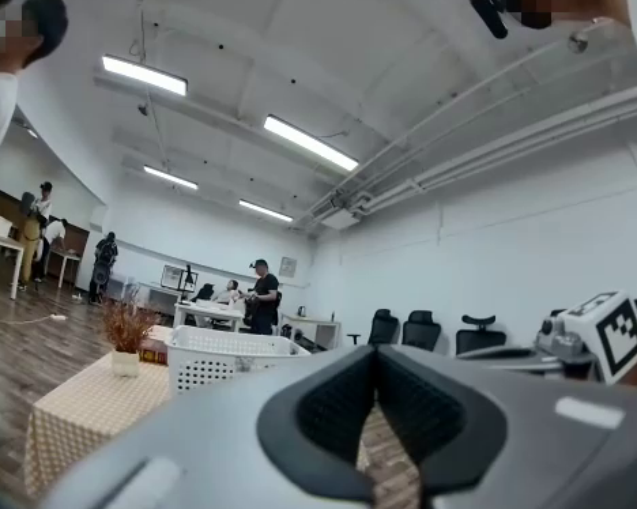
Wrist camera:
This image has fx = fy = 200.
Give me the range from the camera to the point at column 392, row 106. Roughly 2.22 metres.
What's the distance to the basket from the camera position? Roughly 0.45 metres.
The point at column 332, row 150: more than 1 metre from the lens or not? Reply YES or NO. YES.
